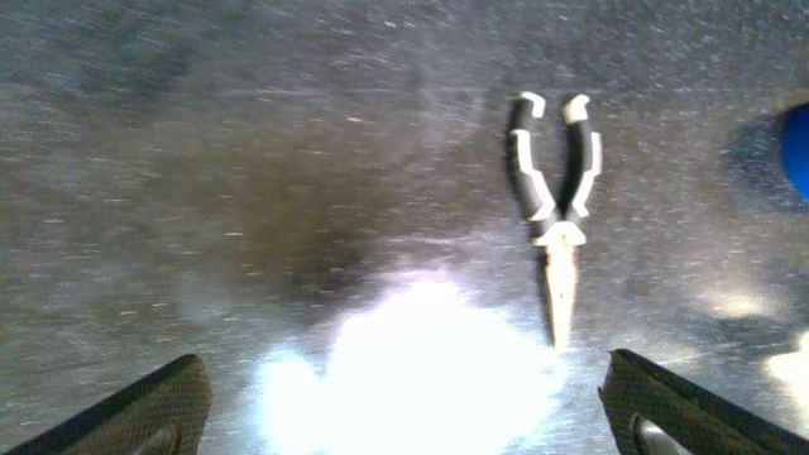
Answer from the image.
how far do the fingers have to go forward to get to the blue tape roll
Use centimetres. about 23.9 centimetres
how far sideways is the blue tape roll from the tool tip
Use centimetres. 28.0 centimetres right
